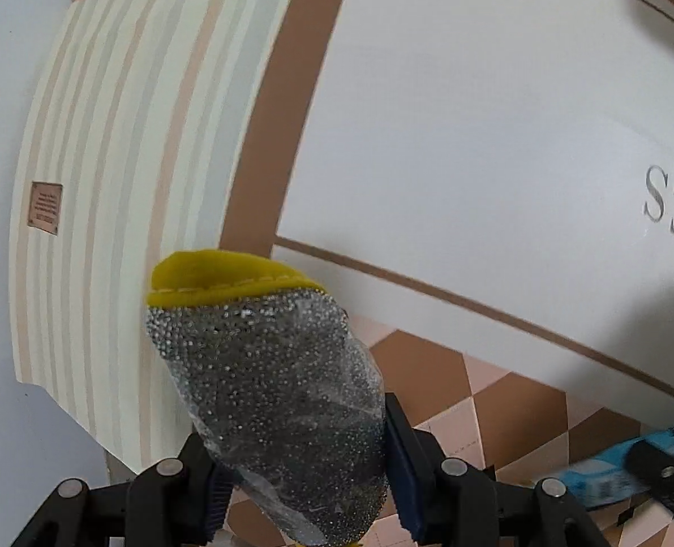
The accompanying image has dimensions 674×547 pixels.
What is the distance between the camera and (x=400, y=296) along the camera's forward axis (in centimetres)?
16.1

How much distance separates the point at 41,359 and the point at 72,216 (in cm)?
17.9

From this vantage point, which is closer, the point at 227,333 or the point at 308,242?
the point at 227,333

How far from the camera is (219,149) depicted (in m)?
0.182

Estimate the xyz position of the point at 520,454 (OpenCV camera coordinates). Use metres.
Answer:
(0.100, 0.092, 0.147)

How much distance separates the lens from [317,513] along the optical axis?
3.05 inches

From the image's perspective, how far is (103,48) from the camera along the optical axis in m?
0.208

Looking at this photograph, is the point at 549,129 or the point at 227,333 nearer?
the point at 227,333

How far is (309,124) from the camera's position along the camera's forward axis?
16.6cm

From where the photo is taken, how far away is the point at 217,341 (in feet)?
0.202

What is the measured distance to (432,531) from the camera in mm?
57

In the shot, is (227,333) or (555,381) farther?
(555,381)

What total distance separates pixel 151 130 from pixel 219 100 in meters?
0.057

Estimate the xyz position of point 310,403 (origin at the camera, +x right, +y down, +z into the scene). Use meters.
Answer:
(-0.006, 0.028, 0.072)

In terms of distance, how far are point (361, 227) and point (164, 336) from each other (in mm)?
118

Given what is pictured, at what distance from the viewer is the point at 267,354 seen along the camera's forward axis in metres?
0.066

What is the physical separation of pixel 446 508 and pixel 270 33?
0.228m

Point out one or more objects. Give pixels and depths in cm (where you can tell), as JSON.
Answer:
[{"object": "large mat", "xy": [475, 123], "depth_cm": 14.3}, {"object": "pale striped cloth", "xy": [124, 179], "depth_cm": 20.5}, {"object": "blue packet", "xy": [668, 444]}, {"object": "scrub sponge", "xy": [271, 388], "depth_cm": 6.7}]
